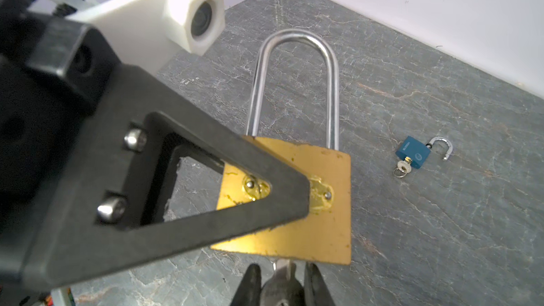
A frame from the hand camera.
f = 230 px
Operator: If the robot pushed the small blue padlock @ (413, 150) sideways toward the brass padlock @ (303, 229), would it push to the right or left, as seen by the camera?
Robot: left
Operator: Comparing closeness to the camera, which of these claims is a mistake: the small blue padlock @ (413, 150) is nearer or the brass padlock @ (303, 229) is nearer?
Robot: the small blue padlock is nearer
Operator: If this photo were mirrored by mistake, on which side of the small blue padlock @ (413, 150) would the silver key @ (281, 298) appear, left or right?
Robot: right
Operator: First claim: the silver key @ (281, 298) is closer to the camera than the small blue padlock @ (413, 150). Second claim: the small blue padlock @ (413, 150) is closer to the camera than the silver key @ (281, 298). Which should be accepted, the first claim or the second claim?
Robot: the first claim
